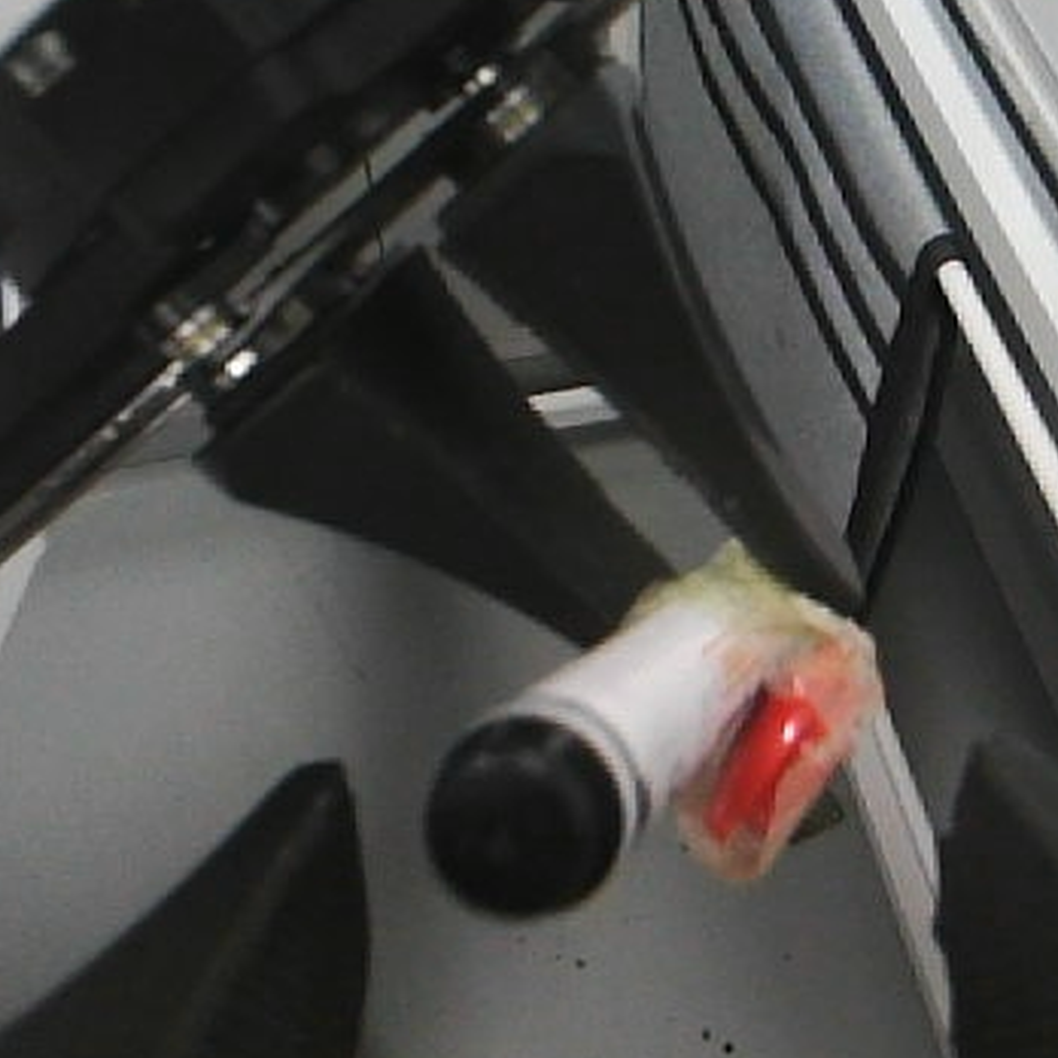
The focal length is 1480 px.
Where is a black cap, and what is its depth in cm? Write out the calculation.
Location: (521, 822)
Endpoints: (427, 816), (624, 816)
Apparent size = 624 − 427 = 197 px
True size ≈ 1.5 cm
Distance = focal length × true size / apparent size = 1480 × 1.5 / 197 = 11.3 cm
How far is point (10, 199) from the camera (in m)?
0.156
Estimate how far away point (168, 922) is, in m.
0.088
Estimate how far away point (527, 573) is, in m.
0.184
